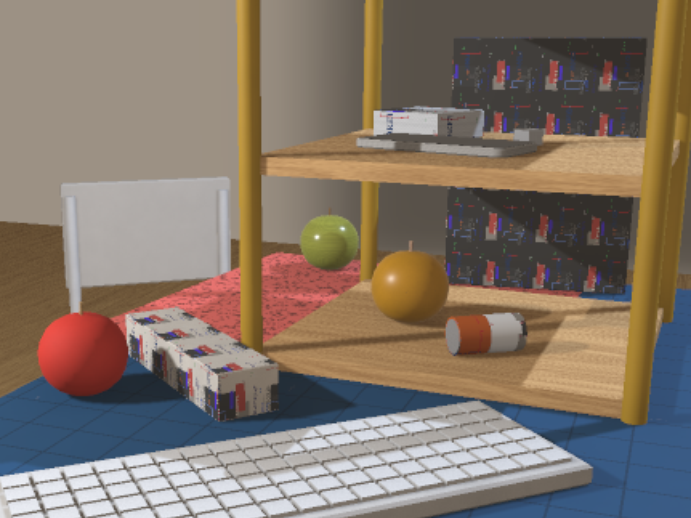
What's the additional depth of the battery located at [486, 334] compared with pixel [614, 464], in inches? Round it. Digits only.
7
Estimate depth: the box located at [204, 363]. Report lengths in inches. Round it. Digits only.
29
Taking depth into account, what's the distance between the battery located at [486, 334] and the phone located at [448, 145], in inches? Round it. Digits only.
6
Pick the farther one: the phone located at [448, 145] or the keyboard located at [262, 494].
phone
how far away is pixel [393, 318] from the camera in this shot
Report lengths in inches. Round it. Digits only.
37
